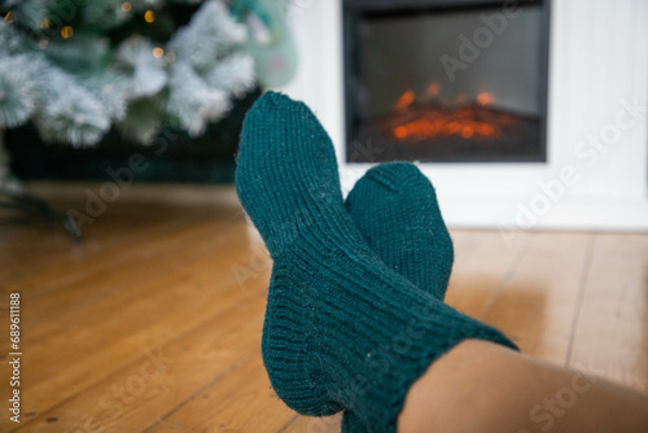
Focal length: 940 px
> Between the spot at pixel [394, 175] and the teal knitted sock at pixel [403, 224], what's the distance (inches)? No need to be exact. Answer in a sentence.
distance from the spot at pixel [394, 175] to the teal knitted sock at pixel [403, 224] is roughly 2 in
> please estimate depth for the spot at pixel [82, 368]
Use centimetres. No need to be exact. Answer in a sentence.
In camera coordinates, the spot at pixel [82, 368] has a depth of 85 cm.
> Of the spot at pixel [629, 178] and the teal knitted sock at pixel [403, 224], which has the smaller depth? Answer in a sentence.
Of the spot at pixel [629, 178] and the teal knitted sock at pixel [403, 224], the shallower in depth is the teal knitted sock at pixel [403, 224].
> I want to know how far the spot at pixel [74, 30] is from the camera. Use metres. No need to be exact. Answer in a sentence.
In camera coordinates, the spot at pixel [74, 30] has a depth of 1.21 m.
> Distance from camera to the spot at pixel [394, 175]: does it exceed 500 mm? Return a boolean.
True
